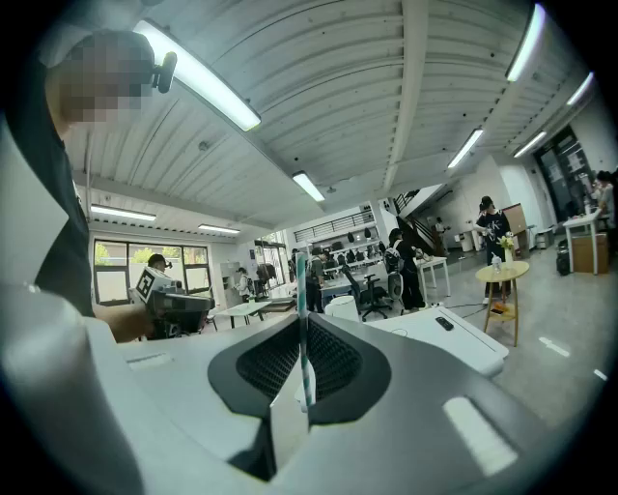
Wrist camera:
i need the depth for the spot at pixel 217,142
Report lengths in metres. Leave out the unit.
=> 1.43
What's the distance from my viewpoint to the spot at pixel 309,133? Report lengths in metres. Leave out the unit.
=> 1.69
In terms of depth, which comes first from the camera: the spot at pixel 314,153 or the spot at pixel 220,254?
=> spot at pixel 314,153
Estimate the camera's range to the spot at pixel 286,273. Report lengths in metres. Leave out the unit.
=> 5.34
I want to know how far the spot at pixel 284,114 is from the camera. Report lengths in metres. Leave out the unit.
=> 1.32
How far does the camera sit from the spot at pixel 210,276? Report lengths in metres. Leave out the unit.
=> 4.77
How far do you reckon the spot at pixel 314,153 is from the spot at pixel 309,133? Report lengths in metres. Leave out the unit.
=> 0.41
how far is it the spot at pixel 210,276 to the spot at pixel 220,254
Report lengths in metres. Leave out the unit.
=> 0.91
